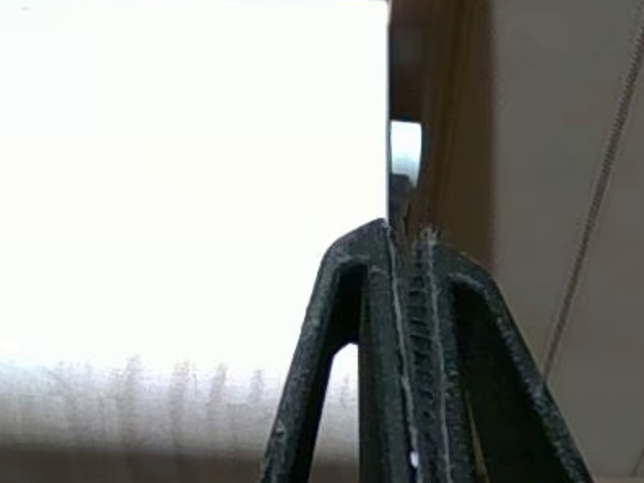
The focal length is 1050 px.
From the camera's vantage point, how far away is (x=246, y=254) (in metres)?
0.313

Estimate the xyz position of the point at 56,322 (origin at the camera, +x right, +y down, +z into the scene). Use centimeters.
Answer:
(-7.5, 2.3, 29.5)

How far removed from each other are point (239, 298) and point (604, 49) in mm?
356

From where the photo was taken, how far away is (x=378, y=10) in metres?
0.391

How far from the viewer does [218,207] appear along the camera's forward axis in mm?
328

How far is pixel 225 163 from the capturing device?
0.341 meters

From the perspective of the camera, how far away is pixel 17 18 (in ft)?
1.307

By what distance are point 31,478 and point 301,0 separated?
0.204 metres

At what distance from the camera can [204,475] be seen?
0.280 meters

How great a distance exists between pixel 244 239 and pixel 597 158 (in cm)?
38.5

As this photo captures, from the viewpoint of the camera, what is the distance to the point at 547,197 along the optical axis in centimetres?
67.5

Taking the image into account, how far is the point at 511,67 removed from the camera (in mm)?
596

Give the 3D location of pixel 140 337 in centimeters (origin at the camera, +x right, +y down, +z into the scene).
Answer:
(-5.0, 2.7, 29.1)

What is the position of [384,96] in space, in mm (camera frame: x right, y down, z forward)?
(21, -49, 361)

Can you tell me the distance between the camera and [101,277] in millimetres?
307
